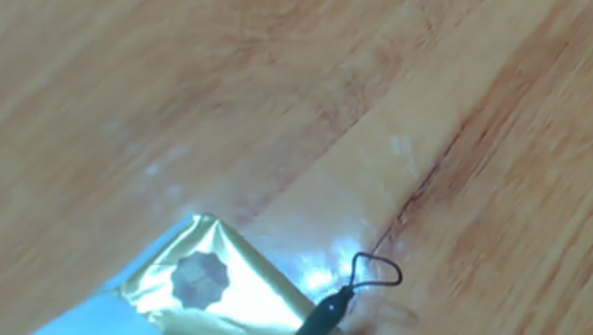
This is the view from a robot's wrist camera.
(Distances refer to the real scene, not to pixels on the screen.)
As the crow flies, point (143, 179) to point (566, 2) is 19.7 centimetres.
A straight line from point (464, 94) to point (587, 267) would be 8.9 centimetres long.
The camera sees point (143, 179) at a depth of 32.8 centimetres.
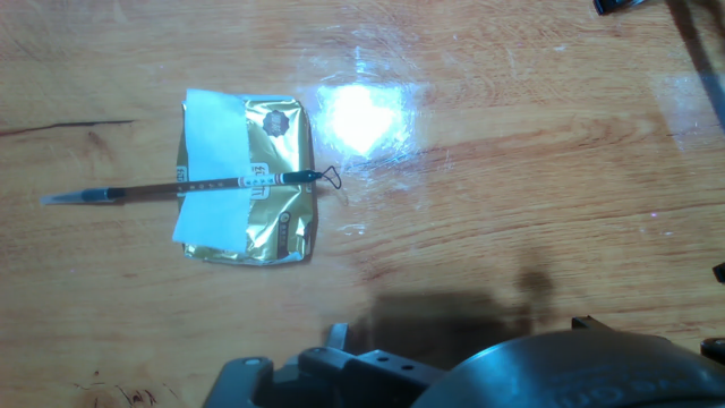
As the crow flies, point (485, 185) to point (335, 85) is 14.9 centimetres.
A straight line from point (95, 297) to point (138, 243) would be 5.8 centimetres long.
The camera sees point (335, 85) at a depth of 42.3 centimetres.
